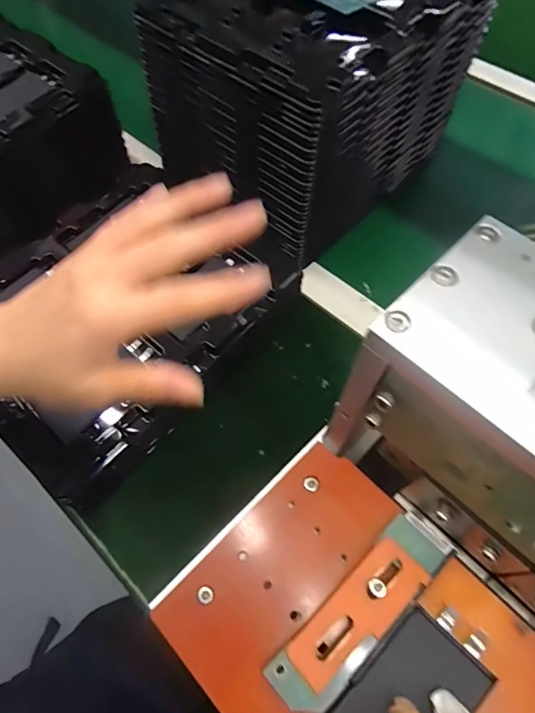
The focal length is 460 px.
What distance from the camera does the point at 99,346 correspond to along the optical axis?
0.219 meters

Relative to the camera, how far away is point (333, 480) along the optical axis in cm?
27.9

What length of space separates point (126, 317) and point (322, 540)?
167 mm

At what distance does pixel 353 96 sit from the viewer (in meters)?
0.348

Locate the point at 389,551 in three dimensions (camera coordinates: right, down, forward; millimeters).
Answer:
(64, 103, 250)

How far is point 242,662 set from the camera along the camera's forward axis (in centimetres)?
24.0

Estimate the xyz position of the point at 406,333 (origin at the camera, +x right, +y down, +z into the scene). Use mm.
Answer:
(50, -9, 170)

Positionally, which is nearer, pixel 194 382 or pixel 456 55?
pixel 194 382

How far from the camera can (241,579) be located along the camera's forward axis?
25.7 cm

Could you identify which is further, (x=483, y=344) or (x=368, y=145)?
(x=368, y=145)

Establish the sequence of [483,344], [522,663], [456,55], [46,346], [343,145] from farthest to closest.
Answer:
[456,55], [343,145], [522,663], [46,346], [483,344]

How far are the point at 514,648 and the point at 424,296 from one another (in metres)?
0.192

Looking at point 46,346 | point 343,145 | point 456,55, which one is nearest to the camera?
point 46,346

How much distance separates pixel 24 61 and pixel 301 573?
1.811 feet

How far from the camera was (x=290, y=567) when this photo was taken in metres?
0.261

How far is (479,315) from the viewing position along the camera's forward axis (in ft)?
0.577

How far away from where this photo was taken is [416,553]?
0.253m

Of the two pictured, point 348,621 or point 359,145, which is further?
point 359,145

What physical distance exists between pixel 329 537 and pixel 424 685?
78mm

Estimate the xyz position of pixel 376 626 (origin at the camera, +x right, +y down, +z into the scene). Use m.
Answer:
(0.053, 0.134, 0.235)

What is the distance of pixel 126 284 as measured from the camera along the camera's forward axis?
0.216 m

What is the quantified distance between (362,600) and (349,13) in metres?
0.435
